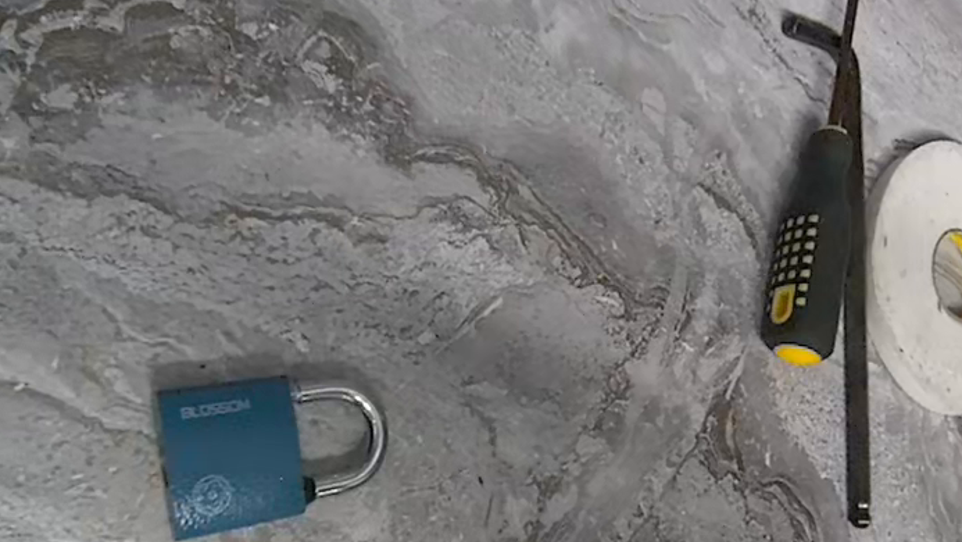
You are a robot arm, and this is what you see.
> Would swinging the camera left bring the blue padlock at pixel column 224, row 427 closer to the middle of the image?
yes
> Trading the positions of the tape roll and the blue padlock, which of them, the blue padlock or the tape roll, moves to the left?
the tape roll
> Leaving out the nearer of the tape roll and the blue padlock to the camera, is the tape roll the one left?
yes
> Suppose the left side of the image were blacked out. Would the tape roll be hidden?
no
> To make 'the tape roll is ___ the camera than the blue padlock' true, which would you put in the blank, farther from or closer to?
farther from
